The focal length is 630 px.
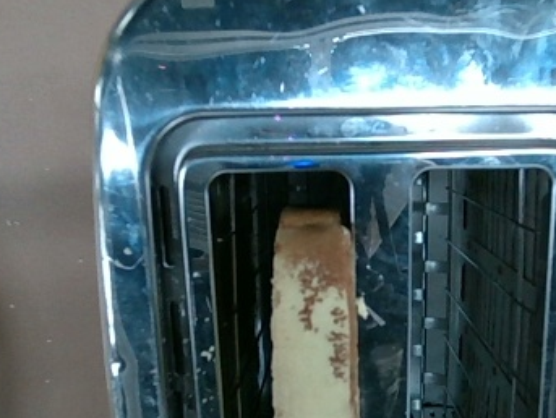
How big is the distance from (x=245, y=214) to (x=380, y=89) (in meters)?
0.055

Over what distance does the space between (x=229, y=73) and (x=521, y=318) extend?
0.378 feet

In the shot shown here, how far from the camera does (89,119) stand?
1.132 ft

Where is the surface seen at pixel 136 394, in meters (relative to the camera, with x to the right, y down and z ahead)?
(-0.038, 0.051, 0.172)

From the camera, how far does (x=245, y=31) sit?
155 millimetres

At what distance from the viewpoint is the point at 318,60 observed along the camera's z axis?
6.08 inches

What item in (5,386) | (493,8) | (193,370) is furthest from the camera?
(5,386)

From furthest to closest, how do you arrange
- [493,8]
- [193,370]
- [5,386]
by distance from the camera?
[5,386] → [193,370] → [493,8]

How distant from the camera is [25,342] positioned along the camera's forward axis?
14.32 inches

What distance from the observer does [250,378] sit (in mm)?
194

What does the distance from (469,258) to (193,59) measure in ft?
0.485

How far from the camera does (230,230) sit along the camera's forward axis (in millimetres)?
176

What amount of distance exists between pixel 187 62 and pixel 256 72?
0.66 inches

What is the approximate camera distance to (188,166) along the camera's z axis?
0.162 meters

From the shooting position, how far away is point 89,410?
1.202 ft

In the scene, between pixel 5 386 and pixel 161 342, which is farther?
pixel 5 386

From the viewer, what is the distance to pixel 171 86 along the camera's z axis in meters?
0.158

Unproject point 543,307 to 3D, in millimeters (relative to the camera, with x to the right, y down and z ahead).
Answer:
(76, 28, 170)

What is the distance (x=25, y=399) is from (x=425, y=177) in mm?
294

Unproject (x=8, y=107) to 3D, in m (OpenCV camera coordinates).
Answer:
(-0.139, -0.052, 0.347)

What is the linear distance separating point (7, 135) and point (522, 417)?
291mm

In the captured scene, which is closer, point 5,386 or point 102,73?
point 102,73

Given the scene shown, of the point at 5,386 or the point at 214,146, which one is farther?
the point at 5,386
